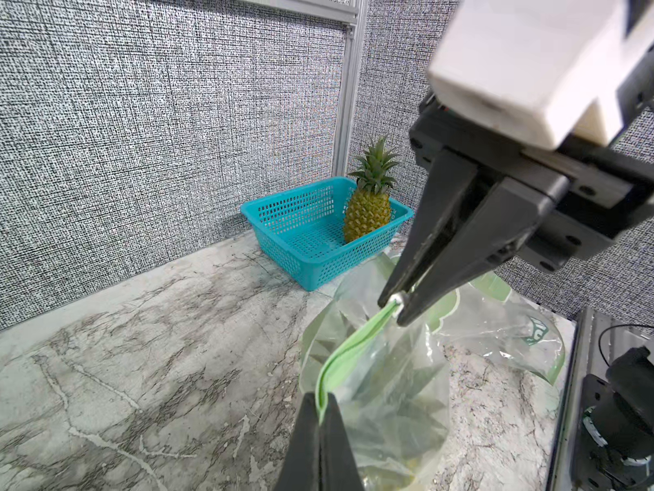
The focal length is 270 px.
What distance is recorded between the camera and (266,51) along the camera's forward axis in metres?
0.633

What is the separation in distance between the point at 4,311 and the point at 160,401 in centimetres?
33.1

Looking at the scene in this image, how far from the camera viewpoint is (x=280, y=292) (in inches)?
21.52

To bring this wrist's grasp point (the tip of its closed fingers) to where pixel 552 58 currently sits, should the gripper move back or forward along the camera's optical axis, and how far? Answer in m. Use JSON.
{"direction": "back", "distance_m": 0.034}

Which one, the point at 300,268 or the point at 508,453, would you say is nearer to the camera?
the point at 508,453

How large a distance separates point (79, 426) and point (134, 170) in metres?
0.413

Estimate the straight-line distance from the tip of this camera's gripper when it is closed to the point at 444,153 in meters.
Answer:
0.117

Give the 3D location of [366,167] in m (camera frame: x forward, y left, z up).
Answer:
(0.607, -0.085, 0.159)

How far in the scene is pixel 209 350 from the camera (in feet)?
1.407

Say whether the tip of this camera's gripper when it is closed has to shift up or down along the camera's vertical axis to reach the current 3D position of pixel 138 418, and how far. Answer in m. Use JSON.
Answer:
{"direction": "down", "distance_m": 0.159}

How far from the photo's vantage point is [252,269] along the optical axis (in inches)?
23.26

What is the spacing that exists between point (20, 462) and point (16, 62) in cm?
48.5

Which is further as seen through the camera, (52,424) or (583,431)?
(583,431)

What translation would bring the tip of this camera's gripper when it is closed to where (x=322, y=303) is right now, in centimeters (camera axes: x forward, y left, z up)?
(44.4, 0.4, -5.6)

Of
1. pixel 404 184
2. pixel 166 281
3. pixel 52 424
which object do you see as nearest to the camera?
pixel 52 424

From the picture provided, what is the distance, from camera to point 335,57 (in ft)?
2.553

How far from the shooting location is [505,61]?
0.216 ft

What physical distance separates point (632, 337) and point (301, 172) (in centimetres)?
82.7

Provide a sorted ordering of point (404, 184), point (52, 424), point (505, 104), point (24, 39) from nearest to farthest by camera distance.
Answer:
point (505, 104) < point (52, 424) < point (24, 39) < point (404, 184)

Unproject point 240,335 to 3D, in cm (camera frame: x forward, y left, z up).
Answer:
(45.8, 14.8, -14.5)

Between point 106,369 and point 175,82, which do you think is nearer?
point 106,369

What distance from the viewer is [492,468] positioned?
357mm

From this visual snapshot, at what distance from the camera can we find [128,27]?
1.466ft

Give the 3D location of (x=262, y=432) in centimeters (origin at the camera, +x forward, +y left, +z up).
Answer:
(35.1, 8.5, -22.9)

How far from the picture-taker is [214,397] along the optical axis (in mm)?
375

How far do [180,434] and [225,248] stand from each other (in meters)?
0.375

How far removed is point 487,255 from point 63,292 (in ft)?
2.204
